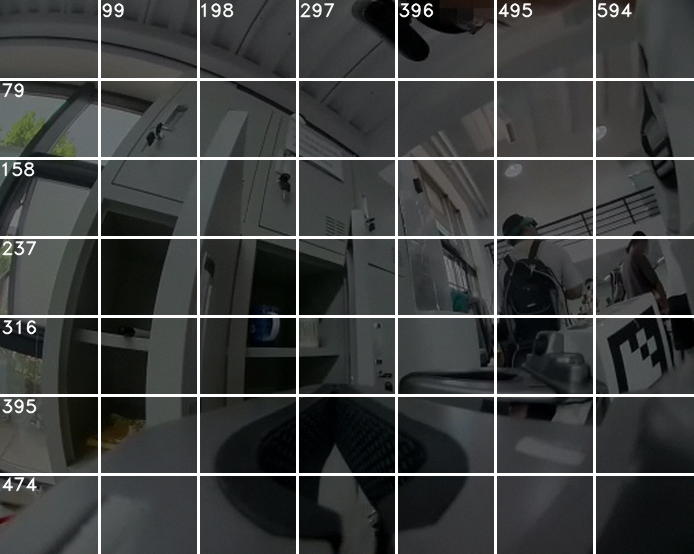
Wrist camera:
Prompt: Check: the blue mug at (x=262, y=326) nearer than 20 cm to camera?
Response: No

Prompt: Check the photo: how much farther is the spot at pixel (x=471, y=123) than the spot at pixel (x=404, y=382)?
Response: Roughly 353.4 cm

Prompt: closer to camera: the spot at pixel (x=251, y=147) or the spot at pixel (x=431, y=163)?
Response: The spot at pixel (x=251, y=147)

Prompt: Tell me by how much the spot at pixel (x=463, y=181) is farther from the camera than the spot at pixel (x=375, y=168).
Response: Roughly 338.0 cm

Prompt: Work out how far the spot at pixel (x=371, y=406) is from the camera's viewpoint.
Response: Roughly 7.8 cm

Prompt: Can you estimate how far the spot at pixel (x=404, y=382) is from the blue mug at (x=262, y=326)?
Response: Roughly 36.4 cm

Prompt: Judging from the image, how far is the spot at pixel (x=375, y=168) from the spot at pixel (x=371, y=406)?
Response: Roughly 213.6 cm

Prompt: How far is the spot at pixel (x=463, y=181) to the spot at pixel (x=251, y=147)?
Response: Roughly 649.2 cm

